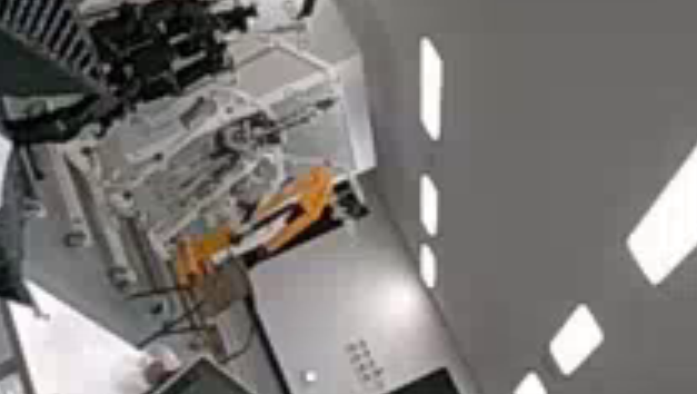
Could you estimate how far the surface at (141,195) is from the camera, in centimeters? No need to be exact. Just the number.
552

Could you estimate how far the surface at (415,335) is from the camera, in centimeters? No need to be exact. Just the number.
788

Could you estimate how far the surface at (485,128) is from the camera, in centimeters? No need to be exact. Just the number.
515

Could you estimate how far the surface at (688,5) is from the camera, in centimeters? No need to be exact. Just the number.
262

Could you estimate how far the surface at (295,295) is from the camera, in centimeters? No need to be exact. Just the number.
786

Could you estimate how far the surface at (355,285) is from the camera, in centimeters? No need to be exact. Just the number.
793

